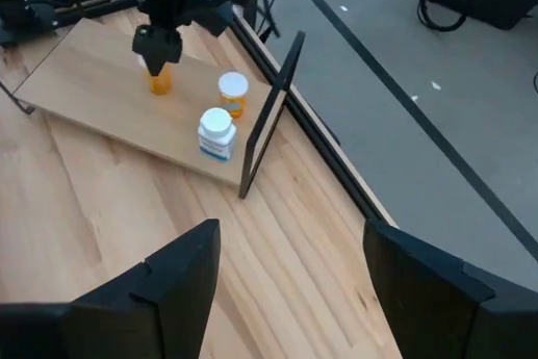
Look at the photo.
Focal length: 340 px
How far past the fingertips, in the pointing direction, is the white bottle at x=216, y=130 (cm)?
34.7 cm
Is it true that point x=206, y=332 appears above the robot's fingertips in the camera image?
no
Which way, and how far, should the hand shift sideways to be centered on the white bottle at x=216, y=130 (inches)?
left 2.9 in
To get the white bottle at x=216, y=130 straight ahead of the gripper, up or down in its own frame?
down
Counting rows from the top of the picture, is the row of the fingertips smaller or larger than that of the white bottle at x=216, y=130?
larger
